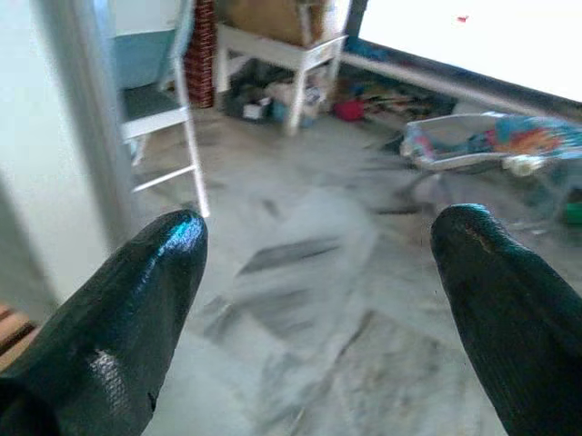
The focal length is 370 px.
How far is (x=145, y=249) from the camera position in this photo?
0.243 feet

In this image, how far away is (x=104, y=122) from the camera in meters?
0.39

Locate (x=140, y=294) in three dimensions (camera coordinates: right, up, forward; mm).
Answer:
(-27, -15, 66)

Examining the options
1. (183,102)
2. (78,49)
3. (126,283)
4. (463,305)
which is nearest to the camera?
(126,283)

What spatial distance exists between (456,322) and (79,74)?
0.40m

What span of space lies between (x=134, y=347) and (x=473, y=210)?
8.1cm

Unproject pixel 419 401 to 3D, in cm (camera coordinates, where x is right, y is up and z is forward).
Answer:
(30.0, -43.8, 85.3)

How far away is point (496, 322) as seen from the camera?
74mm

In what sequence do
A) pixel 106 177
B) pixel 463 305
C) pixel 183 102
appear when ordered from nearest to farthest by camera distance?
pixel 463 305
pixel 106 177
pixel 183 102

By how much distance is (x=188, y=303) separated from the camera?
8.9 centimetres

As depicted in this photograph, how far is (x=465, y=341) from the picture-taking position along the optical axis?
8.8cm

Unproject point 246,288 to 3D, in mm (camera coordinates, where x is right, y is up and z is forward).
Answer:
(-122, -209, 1033)

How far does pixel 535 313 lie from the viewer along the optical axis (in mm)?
64

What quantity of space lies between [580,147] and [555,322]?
161.6 centimetres

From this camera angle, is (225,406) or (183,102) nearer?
(225,406)

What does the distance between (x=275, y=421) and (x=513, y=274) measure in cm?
84.8

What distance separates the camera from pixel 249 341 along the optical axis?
2.988 ft

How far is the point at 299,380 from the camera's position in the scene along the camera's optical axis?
2.815 feet

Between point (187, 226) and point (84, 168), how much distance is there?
1.308 ft

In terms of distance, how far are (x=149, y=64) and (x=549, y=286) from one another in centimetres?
107.6

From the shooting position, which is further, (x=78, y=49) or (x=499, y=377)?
(x=78, y=49)

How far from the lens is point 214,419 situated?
782 mm

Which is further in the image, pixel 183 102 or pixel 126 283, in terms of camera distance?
pixel 183 102
